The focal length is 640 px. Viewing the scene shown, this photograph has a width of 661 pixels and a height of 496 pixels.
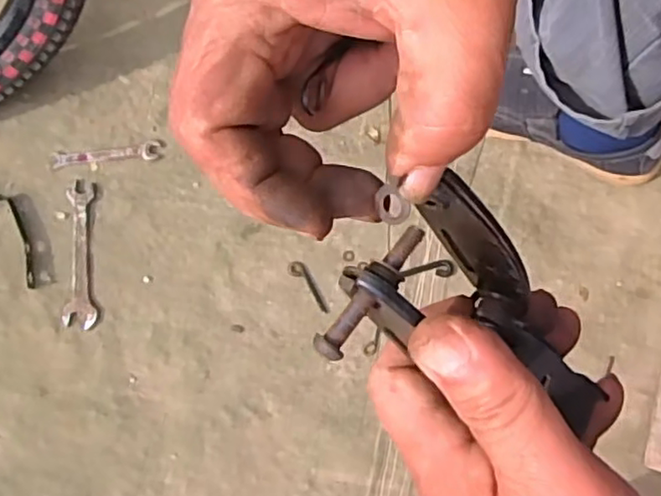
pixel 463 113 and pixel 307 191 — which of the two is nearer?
pixel 463 113

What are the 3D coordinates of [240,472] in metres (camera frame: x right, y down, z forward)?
(-0.085, 0.214, 0.624)

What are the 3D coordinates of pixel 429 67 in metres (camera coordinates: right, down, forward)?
(0.024, -0.044, 0.152)

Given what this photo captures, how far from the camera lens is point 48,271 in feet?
2.153

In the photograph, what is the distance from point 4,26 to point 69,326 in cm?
29.0

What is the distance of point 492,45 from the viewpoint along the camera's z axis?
148 mm

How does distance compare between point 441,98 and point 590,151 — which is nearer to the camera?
point 441,98

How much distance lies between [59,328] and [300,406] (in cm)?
24.8

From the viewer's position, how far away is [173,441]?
62.8cm

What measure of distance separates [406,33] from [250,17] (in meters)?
0.038

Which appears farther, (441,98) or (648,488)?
(648,488)

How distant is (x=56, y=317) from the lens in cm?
64.0

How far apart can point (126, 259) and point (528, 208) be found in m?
0.425

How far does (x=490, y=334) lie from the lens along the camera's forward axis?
0.578ft

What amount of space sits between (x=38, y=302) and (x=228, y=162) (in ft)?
1.808

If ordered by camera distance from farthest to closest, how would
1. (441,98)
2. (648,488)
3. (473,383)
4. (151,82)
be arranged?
1. (151,82)
2. (648,488)
3. (473,383)
4. (441,98)

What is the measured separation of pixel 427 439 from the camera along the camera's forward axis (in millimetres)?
208

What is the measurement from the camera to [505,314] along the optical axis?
0.235 metres

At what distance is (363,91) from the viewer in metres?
0.197

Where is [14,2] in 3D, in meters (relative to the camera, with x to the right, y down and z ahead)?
(-0.288, -0.224, 0.581)

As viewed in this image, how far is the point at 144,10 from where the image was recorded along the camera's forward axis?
715mm

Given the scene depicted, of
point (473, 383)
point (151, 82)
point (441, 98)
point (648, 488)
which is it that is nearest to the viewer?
point (441, 98)
